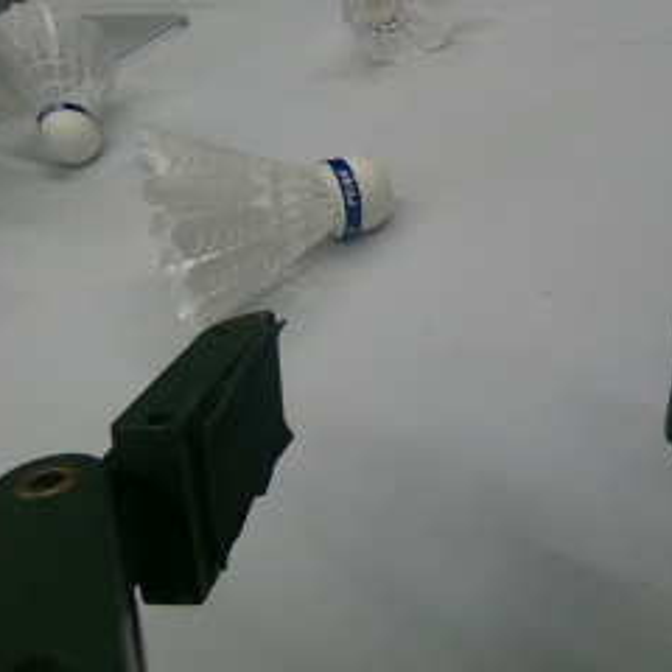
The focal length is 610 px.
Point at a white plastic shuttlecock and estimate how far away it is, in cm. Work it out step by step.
Location: (401, 29)
Edge pixels: (354, 30), (449, 30)
Size in pixels = 449 − 354 = 95 px
Actual size ≈ 5.0 cm
Depth = focal length × actual size / size in pixels = 610 × 5.0 / 95 = 32.1 cm
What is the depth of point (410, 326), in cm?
17.9
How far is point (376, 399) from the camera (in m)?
0.16
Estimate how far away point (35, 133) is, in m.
0.34
